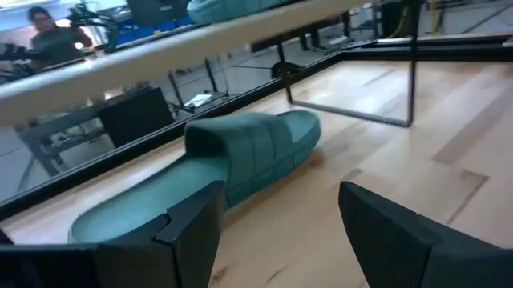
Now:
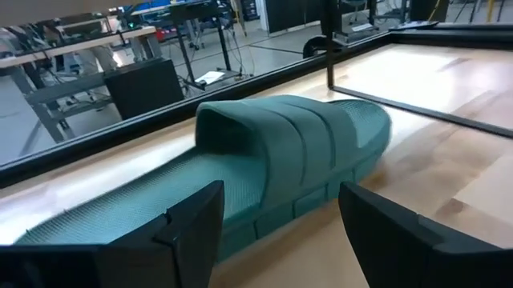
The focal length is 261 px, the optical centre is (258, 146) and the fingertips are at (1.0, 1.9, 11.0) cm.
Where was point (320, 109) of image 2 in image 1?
[265, 120]
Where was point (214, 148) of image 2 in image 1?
[200, 153]
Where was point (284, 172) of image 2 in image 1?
[241, 163]
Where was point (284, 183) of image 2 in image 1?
[242, 170]
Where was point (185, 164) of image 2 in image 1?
[181, 165]
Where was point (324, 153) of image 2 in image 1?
[268, 148]
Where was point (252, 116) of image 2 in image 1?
[222, 130]
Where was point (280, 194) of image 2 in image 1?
[240, 176]
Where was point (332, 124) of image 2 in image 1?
[272, 130]
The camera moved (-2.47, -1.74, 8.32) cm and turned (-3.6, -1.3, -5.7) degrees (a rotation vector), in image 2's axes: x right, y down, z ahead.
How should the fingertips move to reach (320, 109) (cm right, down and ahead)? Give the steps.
In image 1: (265, 120)
Lens distortion: small
Without the rotation = (265, 120) rotated by (3.6, 1.3, 5.7) degrees = (274, 104)
Parallax in x = 274 - 320 = -46 px
Pixels from centre = 274 - 258 = 16 px
Depth = (focal length * move right - pixels from centre * move ahead) / parallax = (261 * (-2.47) - 16 * 8.32) / (-46) = (-644.67 - 133.12) / (-46) = -777.79 / (-46) = 16.9 cm
Right of the camera = (x - centre x) * depth / focal length = (320 - 258) * 16.9 / 261 = 4.0 cm
Down from the camera = (y - centre y) * depth / focal length = (109 - 146) * 16.9 / 261 = -2.4 cm
Offset = (right, down, depth) - fingertips = (4.0, -2.4, 16.9) - (1.0, 1.9, 11.0) = (3.0, -4.3, 5.9) cm
Is that point where the fingertips would close? no
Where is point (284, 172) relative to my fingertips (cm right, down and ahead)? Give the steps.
In image 1: (241, 163)
Lens distortion: small
Without the rotation = (241, 163) rotated by (3.6, 1.3, 5.7) degrees = (246, 145)
Parallax in x = 246 - 284 = -38 px
Pixels from centre = 246 - 258 = -12 px
Depth = (focal length * move right - pixels from centre * move ahead) / parallax = (261 * (-2.47) - (-12) * 8.32) / (-38) = (-644.67 - (-99.84)) / (-38) = -544.83 / (-38) = 14.3 cm
Right of the camera = (x - centre x) * depth / focal length = (284 - 258) * 14.3 / 261 = 1.4 cm
Down from the camera = (y - centre y) * depth / focal length = (172 - 146) * 14.3 / 261 = 1.4 cm
Offset = (right, down, depth) - fingertips = (1.4, 1.4, 14.3) - (1.0, 1.9, 11.0) = (0.4, -0.5, 3.3) cm
Is that point where the fingertips would close? no
